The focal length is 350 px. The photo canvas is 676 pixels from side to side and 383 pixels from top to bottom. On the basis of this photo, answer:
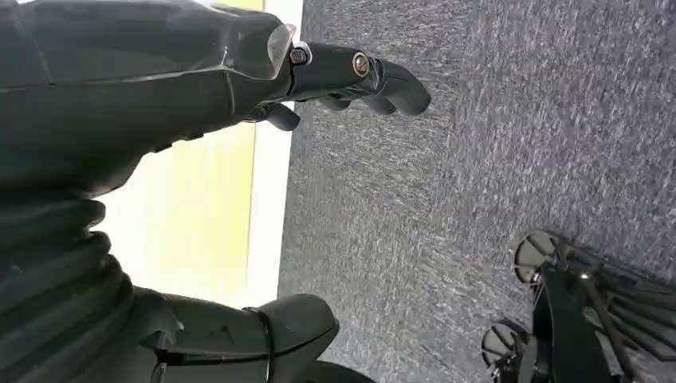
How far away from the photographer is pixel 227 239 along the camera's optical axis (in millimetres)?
1422

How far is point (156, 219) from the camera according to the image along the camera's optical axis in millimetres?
1252

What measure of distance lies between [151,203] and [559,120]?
123.9cm

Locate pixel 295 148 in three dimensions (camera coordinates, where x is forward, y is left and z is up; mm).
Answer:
(1299, 157, 167)

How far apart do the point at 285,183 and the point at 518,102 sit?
38.86 inches

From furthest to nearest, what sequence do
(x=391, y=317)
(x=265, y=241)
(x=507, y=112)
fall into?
1. (x=265, y=241)
2. (x=391, y=317)
3. (x=507, y=112)

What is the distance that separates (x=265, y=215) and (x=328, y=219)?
0.391 m

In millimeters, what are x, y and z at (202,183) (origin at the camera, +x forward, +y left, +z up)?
(1314, 514, 39)

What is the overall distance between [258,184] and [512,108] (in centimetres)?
99.6

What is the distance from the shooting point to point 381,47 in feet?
3.024

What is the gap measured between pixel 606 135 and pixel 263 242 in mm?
1246

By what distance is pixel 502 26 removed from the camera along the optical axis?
2.232 feet

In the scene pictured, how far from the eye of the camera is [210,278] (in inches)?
56.20

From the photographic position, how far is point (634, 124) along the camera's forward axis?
1.767 feet

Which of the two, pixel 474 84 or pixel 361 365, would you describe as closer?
pixel 474 84

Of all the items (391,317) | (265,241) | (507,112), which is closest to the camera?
(507,112)

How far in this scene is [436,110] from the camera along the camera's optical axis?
816 mm

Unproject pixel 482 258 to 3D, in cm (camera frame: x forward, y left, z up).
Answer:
(76.9, -32.4, -14.6)

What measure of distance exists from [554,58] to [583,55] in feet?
0.150

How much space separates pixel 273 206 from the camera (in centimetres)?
147.0

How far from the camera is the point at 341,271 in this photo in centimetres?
116.7

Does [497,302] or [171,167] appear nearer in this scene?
[497,302]

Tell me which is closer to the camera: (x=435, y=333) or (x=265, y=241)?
(x=435, y=333)
